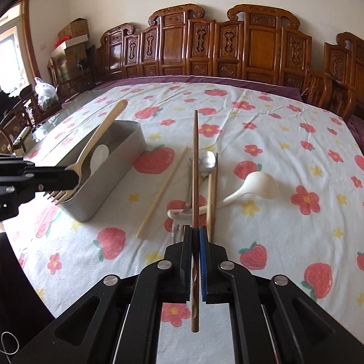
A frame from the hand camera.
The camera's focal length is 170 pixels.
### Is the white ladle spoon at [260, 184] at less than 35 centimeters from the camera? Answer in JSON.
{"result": true}

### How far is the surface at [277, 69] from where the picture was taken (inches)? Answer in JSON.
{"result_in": 33.7}

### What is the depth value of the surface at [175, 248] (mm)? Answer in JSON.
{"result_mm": 95}

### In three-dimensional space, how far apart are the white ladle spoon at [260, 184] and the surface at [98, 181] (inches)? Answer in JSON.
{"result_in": 9.3}

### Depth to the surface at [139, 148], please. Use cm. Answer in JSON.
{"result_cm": 31.9}

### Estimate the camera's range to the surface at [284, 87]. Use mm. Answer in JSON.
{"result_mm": 871}

